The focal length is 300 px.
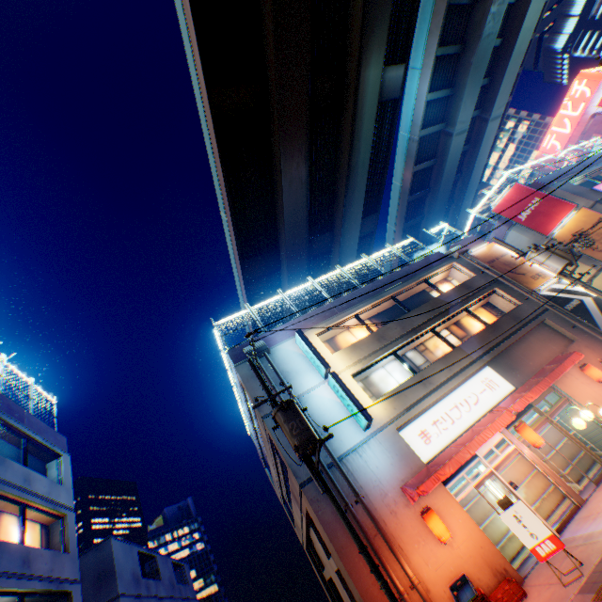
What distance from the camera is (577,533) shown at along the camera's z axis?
356 inches

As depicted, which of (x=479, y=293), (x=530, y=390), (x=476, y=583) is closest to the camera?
(x=476, y=583)

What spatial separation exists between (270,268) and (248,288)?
321 centimetres

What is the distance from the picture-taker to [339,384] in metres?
12.8

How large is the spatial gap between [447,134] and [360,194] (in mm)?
11059

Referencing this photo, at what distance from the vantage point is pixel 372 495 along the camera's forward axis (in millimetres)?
10688

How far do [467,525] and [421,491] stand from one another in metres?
1.98

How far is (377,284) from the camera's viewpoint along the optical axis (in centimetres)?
1862

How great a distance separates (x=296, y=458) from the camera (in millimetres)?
11570

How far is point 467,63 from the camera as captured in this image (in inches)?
1037

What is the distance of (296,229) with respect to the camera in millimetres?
28125

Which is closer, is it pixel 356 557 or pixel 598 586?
pixel 598 586

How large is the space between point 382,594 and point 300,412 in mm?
5809

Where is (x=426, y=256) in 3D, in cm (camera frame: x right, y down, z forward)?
(868, -309, 2080)

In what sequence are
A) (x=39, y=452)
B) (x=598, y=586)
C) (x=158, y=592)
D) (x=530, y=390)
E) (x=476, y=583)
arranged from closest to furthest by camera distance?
(x=598, y=586) < (x=476, y=583) < (x=530, y=390) < (x=39, y=452) < (x=158, y=592)

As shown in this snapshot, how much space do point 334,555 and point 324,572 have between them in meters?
12.3

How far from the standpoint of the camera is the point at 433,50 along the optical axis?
25.1 m

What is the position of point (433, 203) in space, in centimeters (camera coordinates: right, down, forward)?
(1586, -1168, 3612)

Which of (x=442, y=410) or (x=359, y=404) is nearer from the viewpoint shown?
(x=359, y=404)

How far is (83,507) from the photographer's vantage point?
210 ft

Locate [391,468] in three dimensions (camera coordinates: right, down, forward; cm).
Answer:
(340, 629, 1128)

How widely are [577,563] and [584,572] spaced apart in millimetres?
285
